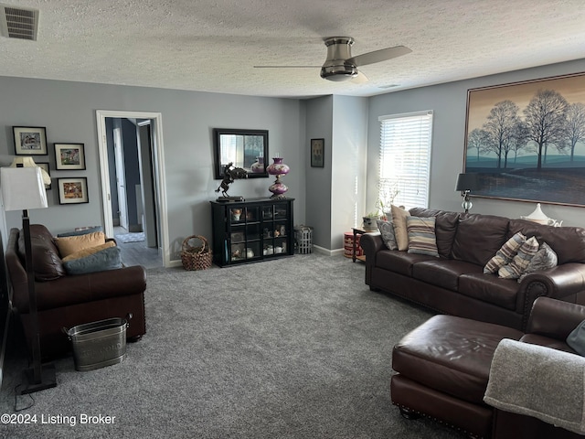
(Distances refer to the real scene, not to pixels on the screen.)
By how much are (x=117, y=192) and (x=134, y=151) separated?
136cm

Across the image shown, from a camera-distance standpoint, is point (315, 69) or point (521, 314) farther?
point (315, 69)

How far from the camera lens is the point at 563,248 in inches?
135

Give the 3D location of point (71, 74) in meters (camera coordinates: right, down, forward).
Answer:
(-2.46, -1.61, 4.39)

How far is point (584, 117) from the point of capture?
375cm

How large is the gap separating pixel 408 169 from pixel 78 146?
174 inches

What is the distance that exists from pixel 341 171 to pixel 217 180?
6.26 feet

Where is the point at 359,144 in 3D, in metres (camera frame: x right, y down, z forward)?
(1.07, -1.18, 6.26)

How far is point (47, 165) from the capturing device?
4.74 m

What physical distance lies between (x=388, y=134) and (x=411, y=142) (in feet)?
1.60

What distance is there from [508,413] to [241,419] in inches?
56.6

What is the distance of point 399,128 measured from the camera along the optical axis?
5781mm

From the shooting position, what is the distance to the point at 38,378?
268cm

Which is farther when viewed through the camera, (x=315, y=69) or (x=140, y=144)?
(x=140, y=144)

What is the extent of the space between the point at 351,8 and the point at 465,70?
2.45 m

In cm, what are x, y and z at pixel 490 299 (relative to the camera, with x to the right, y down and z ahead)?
(169, 68, 337)

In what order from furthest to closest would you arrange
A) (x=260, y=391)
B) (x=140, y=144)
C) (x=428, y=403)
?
(x=140, y=144) > (x=260, y=391) > (x=428, y=403)

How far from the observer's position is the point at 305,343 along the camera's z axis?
3322 mm

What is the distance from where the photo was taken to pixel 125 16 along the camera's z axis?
2523mm

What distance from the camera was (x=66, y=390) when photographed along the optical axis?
265 cm

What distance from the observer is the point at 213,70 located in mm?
4203

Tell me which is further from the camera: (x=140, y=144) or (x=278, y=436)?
(x=140, y=144)

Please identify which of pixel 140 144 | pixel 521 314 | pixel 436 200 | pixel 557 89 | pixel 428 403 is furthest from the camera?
pixel 140 144
